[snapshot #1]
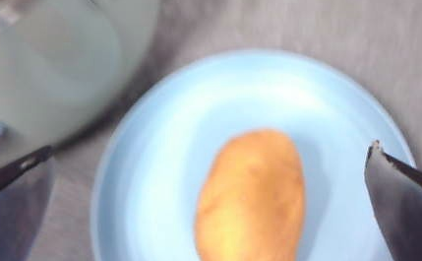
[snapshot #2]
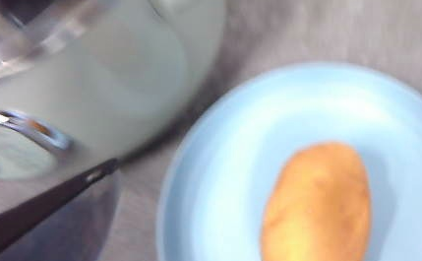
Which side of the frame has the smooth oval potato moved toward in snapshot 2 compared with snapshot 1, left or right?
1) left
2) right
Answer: 2
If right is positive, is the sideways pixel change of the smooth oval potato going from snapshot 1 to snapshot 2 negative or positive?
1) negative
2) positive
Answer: 2
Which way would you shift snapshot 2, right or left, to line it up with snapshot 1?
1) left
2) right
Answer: 1
